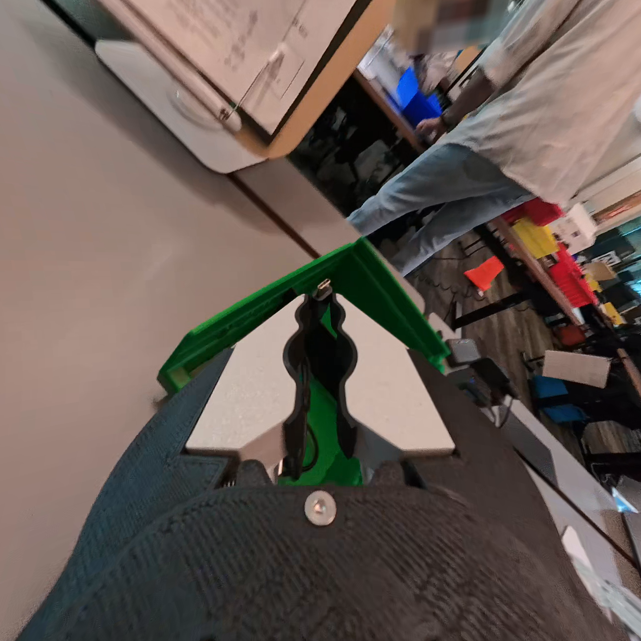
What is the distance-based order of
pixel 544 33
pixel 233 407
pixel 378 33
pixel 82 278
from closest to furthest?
pixel 233 407, pixel 82 278, pixel 378 33, pixel 544 33

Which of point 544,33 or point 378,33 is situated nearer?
point 378,33

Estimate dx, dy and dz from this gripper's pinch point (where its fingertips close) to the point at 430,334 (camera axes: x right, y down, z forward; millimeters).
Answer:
(159, 34, 236)

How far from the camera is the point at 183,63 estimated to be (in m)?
0.293

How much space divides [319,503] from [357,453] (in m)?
0.026

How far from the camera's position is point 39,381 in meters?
0.204

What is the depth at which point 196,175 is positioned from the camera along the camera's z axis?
0.380 meters

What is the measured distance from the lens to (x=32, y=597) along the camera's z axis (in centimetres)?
16.5

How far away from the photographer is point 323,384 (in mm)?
352

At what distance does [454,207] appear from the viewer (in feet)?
4.104

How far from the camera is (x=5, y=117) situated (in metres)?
0.265

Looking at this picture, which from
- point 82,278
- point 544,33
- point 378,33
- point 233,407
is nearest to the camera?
point 233,407

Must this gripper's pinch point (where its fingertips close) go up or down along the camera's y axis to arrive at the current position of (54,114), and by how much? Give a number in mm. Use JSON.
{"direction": "up", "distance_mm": 212}

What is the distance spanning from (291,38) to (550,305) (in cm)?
199.7

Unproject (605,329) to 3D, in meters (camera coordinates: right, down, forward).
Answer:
(4.095, 0.122, 3.865)

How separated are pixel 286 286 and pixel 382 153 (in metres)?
3.297

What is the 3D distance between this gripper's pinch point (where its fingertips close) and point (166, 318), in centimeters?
20.2

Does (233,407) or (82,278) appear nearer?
(233,407)

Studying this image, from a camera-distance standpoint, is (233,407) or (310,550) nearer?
(310,550)

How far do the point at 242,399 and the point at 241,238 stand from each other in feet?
1.141

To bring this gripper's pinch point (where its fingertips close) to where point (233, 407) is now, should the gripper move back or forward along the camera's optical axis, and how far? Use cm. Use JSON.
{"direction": "back", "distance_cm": 8.0}

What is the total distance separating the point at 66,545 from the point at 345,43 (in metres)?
0.507

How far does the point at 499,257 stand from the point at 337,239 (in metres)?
1.518

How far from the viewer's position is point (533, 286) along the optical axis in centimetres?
163.1

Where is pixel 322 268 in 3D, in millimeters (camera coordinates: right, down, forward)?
(3, -65, 334)

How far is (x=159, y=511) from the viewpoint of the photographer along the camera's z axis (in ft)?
0.171

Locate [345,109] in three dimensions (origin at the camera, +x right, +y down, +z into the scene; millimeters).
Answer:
(155, -1311, 1672)
